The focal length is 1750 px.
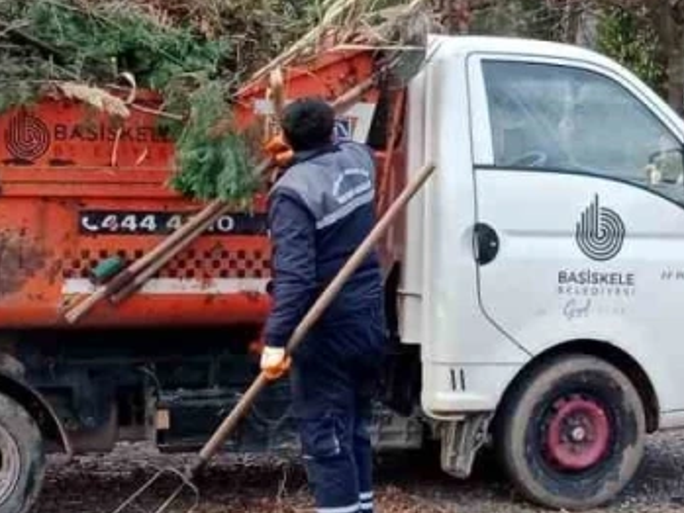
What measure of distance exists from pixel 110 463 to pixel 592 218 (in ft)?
8.99

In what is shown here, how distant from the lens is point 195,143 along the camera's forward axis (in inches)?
264

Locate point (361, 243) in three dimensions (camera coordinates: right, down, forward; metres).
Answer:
(0.07, -0.05, 6.32)

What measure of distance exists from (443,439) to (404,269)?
764mm

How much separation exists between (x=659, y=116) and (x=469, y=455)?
1.69 meters

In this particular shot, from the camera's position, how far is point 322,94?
23.0 feet

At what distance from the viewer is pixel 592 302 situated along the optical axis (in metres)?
7.47

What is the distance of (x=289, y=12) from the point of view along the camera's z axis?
7372 millimetres

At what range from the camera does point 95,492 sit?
793 cm

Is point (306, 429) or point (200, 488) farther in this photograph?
point (200, 488)

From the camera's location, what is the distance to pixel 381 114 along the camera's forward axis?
7395 millimetres

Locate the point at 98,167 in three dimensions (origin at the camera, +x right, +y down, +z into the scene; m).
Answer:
(-0.95, -0.35, 6.85)

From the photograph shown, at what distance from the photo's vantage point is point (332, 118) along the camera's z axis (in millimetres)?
6349

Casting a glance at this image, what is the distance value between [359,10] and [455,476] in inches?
85.7

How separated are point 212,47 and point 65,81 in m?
0.63

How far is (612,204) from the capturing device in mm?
7475

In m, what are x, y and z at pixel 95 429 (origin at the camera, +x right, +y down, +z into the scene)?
(-1.02, 0.71, 7.20)

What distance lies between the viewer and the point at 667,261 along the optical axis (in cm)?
762

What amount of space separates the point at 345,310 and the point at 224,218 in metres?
0.90
